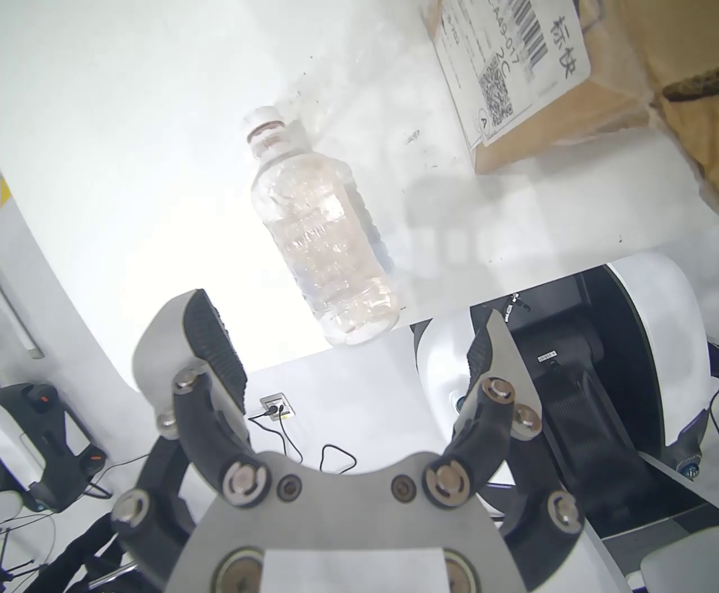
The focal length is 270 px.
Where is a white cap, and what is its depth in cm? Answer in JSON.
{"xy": [260, 116], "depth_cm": 17.8}
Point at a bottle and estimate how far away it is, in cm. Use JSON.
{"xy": [300, 198], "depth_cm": 18.7}
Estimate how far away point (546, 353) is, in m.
0.590
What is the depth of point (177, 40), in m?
0.208
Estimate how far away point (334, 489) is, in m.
0.061
